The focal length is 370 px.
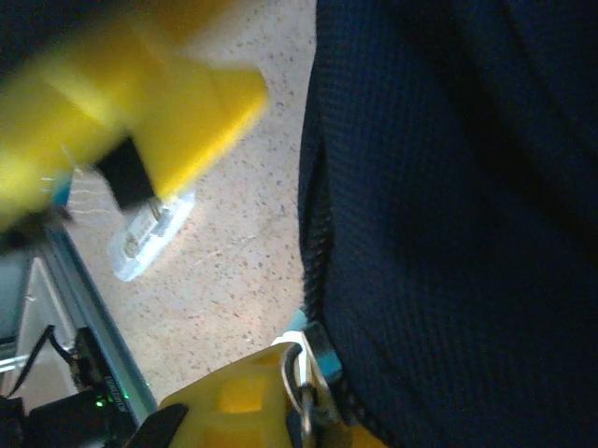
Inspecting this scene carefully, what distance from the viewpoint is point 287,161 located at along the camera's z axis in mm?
217

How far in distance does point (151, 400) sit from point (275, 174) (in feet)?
0.84

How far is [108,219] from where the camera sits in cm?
38.0

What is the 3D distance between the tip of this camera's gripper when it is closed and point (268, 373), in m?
0.02

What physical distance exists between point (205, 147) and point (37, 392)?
639 millimetres

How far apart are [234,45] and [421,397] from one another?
24.6 centimetres

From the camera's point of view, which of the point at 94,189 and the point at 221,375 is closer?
the point at 221,375

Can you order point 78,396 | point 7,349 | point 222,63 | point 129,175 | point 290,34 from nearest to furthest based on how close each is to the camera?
point 129,175
point 290,34
point 222,63
point 78,396
point 7,349

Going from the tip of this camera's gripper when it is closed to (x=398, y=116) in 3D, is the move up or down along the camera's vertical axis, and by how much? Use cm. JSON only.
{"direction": "up", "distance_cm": 5.8}

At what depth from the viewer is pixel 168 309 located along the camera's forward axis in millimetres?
307

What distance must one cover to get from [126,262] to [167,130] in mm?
219

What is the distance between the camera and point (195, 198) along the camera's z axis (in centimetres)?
27.7

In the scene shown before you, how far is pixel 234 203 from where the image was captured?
0.816 ft

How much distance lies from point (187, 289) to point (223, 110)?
0.18 m

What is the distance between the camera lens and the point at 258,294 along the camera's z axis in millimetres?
235

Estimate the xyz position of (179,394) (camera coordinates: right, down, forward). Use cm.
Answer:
(-2.2, 3.0, 6.6)

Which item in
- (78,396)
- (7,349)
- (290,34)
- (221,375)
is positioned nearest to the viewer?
(221,375)

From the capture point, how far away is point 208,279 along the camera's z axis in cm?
27.0

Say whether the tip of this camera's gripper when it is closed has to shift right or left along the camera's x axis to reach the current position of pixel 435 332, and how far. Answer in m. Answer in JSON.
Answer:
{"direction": "right", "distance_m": 0.022}

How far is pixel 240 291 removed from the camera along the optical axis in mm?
247

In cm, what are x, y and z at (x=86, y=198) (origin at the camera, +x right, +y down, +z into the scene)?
(-24.8, -3.4, 42.1)

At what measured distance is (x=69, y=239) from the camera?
1.508 feet

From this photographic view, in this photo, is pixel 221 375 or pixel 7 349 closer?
pixel 221 375

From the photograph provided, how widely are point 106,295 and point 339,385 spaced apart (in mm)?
388

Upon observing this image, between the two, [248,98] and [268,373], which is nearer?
[268,373]

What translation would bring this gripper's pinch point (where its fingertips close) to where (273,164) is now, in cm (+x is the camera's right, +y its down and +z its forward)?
(-1.8, -7.3, 13.0)

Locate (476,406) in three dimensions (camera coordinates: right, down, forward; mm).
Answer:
(29, 29, 58)
